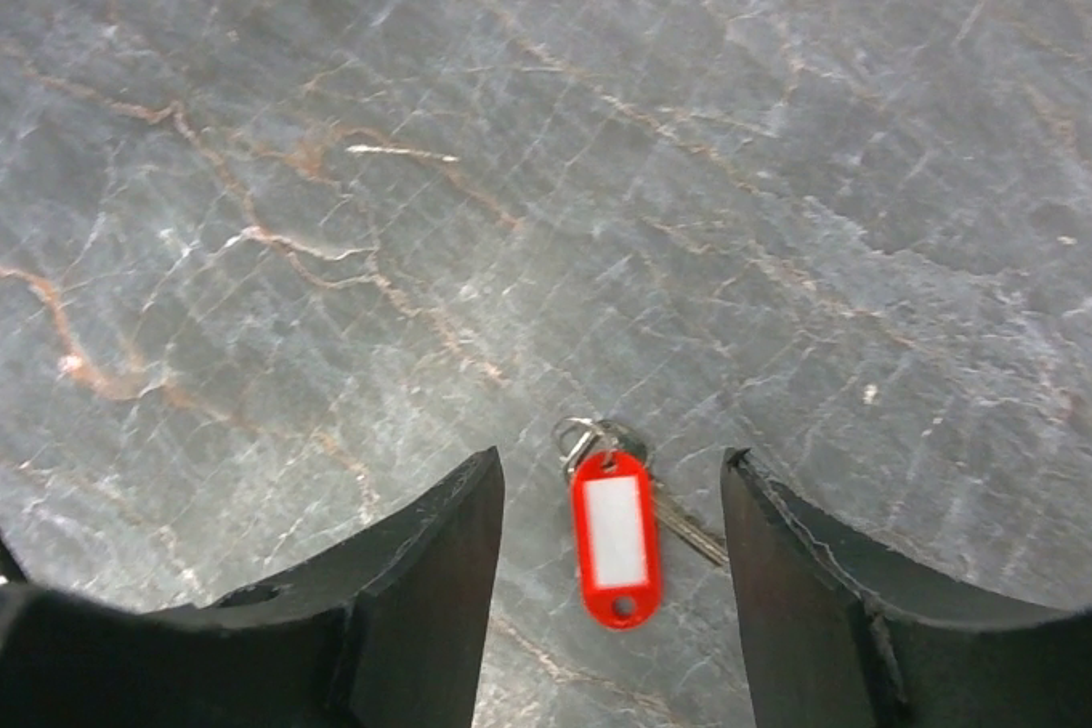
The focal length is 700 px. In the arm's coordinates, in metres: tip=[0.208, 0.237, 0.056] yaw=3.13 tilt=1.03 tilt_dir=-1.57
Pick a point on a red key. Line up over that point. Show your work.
Red key: at (613, 534)
Spot straight below the gripper: (615, 469)
Offset right in the picture ≈ -0.001 m
Offset up in the picture ≈ -0.018 m
Picture right, in the arm's axes = (cos(yaw), sin(yaw)) = (cos(3.13), sin(3.13)) = (-1.000, 0.012)
Picture up, in the arm's axes = (-sin(yaw), cos(yaw)) = (-0.012, -1.000)
Move = offset right * picture right + offset up * picture up = -0.001 * (-1.000, 0.012) + (-0.018) * (-0.012, -1.000) = (0.001, 0.018) m
Goal = tip + move = (0.208, 0.237) + (0.001, 0.018) = (0.209, 0.255) m
Distance to move = sqrt(0.001^2 + 0.018^2) = 0.018 m
Lined up before the move (within 0.02 m)? 0.018 < 0.02, so yes
